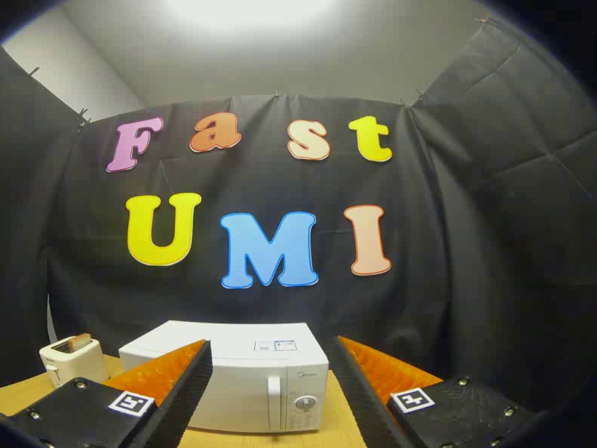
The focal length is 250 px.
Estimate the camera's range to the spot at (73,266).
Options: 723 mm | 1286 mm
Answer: 723 mm
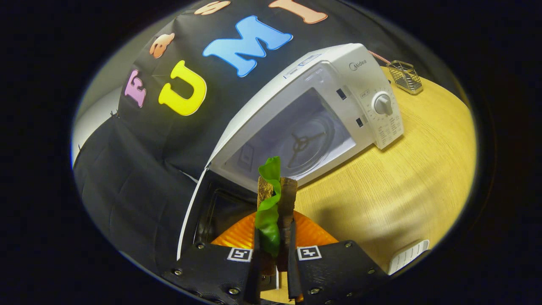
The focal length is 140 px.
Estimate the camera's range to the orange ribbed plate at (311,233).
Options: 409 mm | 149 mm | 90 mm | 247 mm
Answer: 90 mm
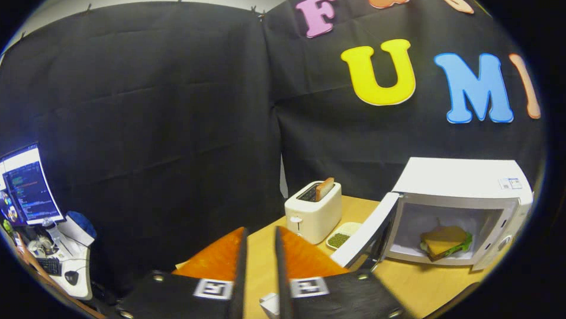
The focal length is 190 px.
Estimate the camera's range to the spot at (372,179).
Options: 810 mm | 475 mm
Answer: 810 mm
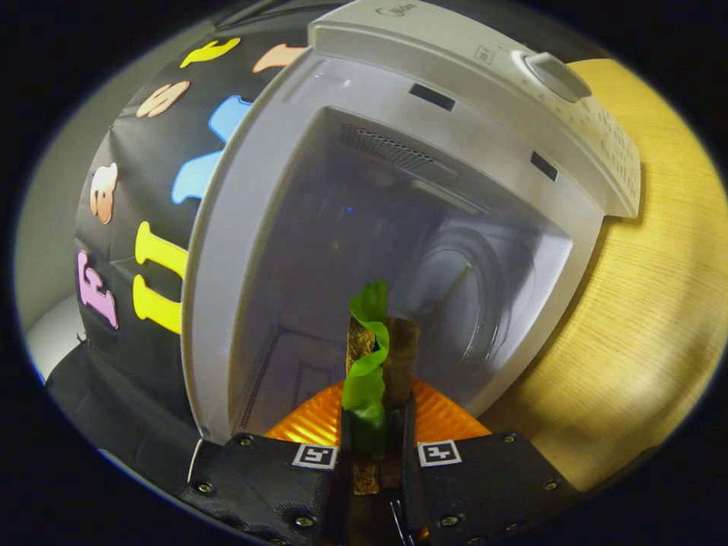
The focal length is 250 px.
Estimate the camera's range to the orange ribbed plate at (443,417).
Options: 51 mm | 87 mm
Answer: 87 mm
